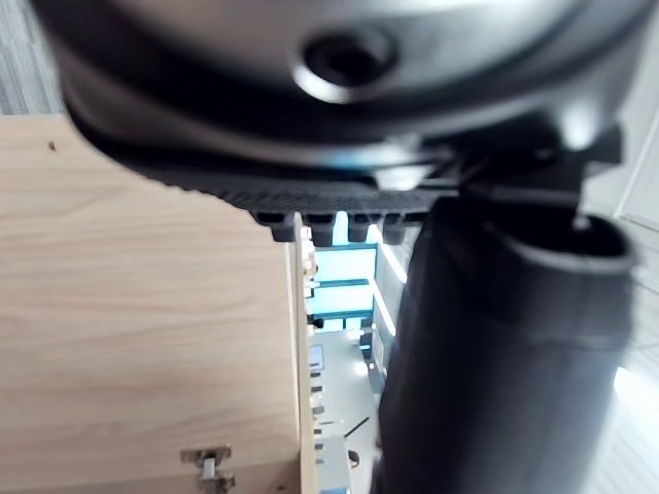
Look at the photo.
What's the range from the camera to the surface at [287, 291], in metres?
~0.311 m
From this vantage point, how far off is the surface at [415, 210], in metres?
~0.078 m
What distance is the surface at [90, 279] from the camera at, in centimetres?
~29.3 cm
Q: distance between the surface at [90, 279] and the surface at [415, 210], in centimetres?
~33.8 cm
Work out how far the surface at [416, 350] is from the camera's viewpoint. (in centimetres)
~6.3 cm
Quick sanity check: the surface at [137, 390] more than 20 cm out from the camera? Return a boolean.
true
